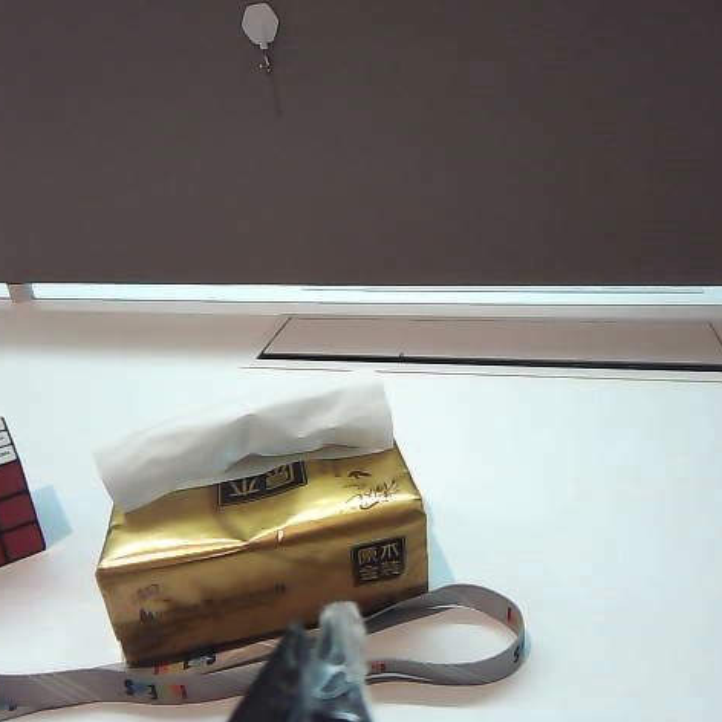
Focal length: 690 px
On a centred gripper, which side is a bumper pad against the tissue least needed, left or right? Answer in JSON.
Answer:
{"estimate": "right"}
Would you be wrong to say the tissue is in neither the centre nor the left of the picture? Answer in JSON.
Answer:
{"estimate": "yes"}
